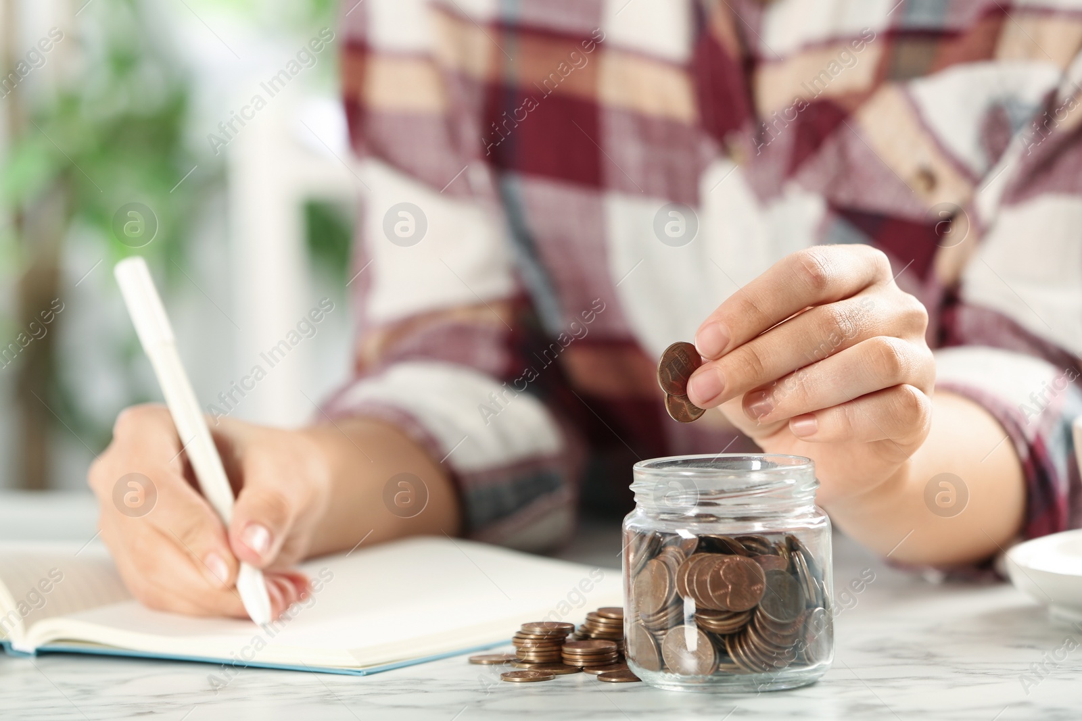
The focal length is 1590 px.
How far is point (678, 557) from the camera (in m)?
0.499
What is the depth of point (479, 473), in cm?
81.1
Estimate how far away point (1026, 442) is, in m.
0.658
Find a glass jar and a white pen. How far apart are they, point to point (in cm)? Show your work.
Glass jar: pixel (727, 573), depth: about 49.2 cm
White pen: pixel (184, 412), depth: about 61.3 cm
Difference across the image: about 20.0 cm
Depth difference = 61.3 - 49.2 = 12.1 cm
Straight-line distance = sqrt(difference across the image^2 + depth difference^2) = sqrt(20.0^2 + 12.1^2) = 23.4 cm
